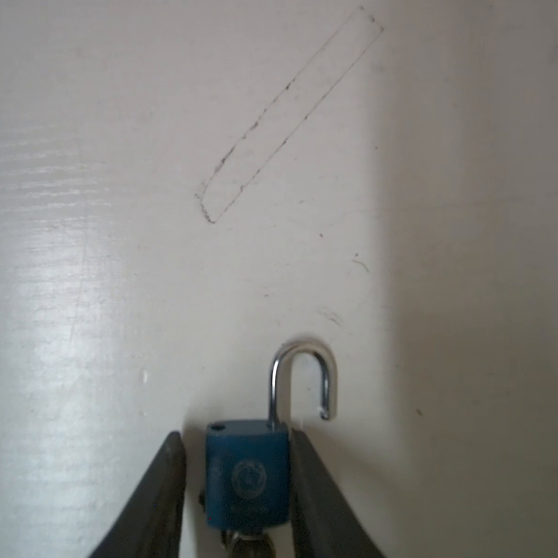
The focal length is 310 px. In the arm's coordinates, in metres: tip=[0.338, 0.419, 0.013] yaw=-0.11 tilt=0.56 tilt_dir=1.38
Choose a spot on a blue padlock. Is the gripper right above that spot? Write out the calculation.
Blue padlock: pixel (246, 446)
Spot straight below the gripper: (234, 449)
Error right in the picture ~ 0.004 m
Error up in the picture ~ 0.003 m
Picture right, in the arm's axes = (cos(yaw), sin(yaw)) = (cos(-0.11), sin(-0.11)) = (0.994, -0.110)
Picture up, in the arm's axes = (-sin(yaw), cos(yaw)) = (0.110, 0.994)
Move = error right * picture right + error up * picture up = 0.004 * (0.994, -0.110) + 0.003 * (0.110, 0.994) = (0.004, 0.003) m
Goal = tip + move = (0.338, 0.419) + (0.004, 0.003) = (0.342, 0.422) m
Distance to move = sqrt(0.004**2 + 0.003**2) = 0.005 m
Lined up (within 0.02 m)? 0.005 < 0.02, so yes
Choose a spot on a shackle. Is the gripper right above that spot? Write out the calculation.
Shackle: pixel (308, 345)
Spot straight below the gripper: (234, 449)
Error right in the picture ~ 0.024 m
Error up in the picture ~ 0.029 m
Picture right, in the arm's axes = (cos(yaw), sin(yaw)) = (cos(-0.11), sin(-0.11)) = (0.994, -0.110)
Picture up, in the arm's axes = (-sin(yaw), cos(yaw)) = (0.110, 0.994)
Move = error right * picture right + error up * picture up = 0.024 * (0.994, -0.110) + 0.029 * (0.110, 0.994) = (0.027, 0.026) m
Goal = tip + move = (0.338, 0.419) + (0.027, 0.026) = (0.365, 0.445) m
Distance to move = sqrt(0.027**2 + 0.026**2) = 0.037 m
Lined up (within 0.02 m)? 0.037 >= 0.02, so no
